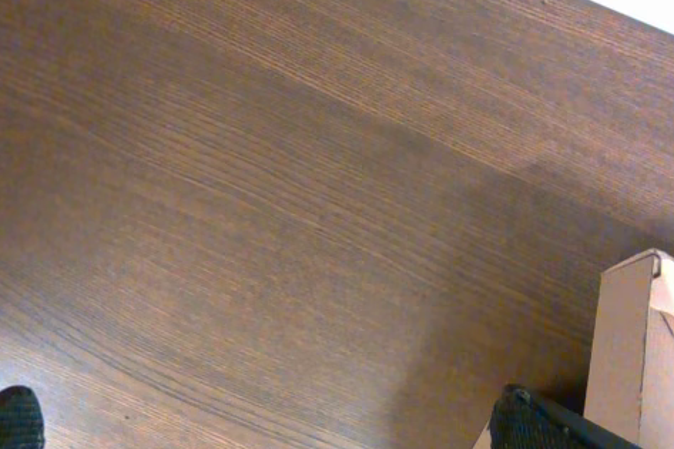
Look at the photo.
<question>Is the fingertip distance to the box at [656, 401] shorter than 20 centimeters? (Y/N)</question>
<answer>N</answer>
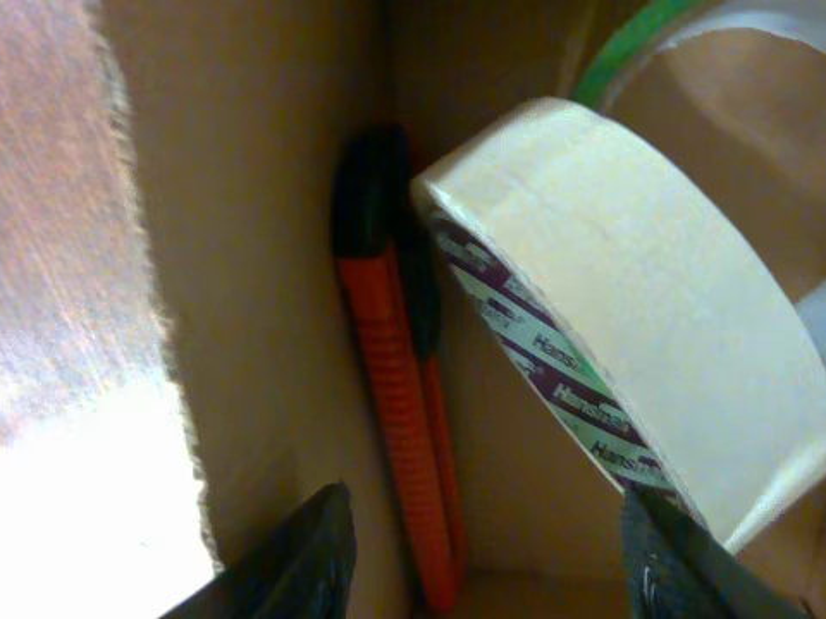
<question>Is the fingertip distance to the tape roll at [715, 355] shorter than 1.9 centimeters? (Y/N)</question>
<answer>N</answer>
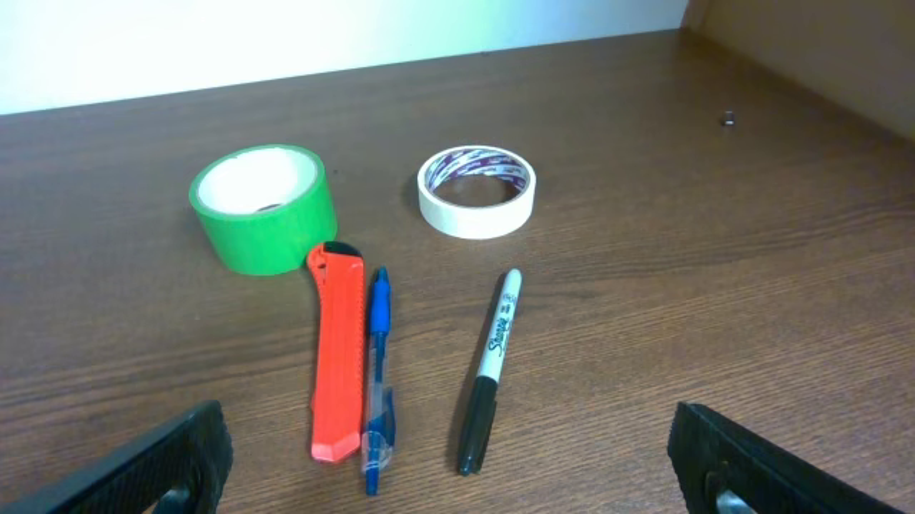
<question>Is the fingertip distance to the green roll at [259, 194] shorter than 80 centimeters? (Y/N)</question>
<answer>Y</answer>
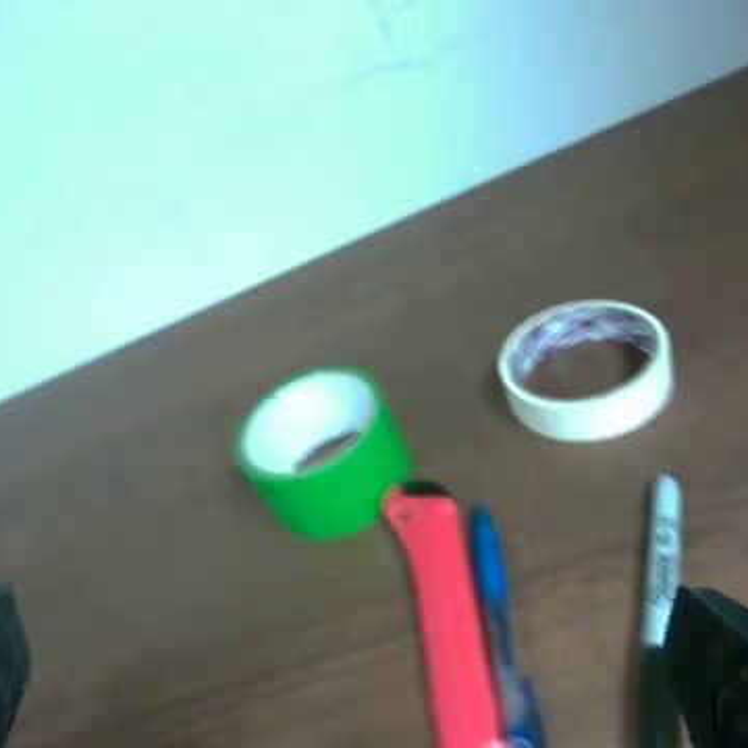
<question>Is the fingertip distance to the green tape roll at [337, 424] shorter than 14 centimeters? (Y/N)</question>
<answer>N</answer>
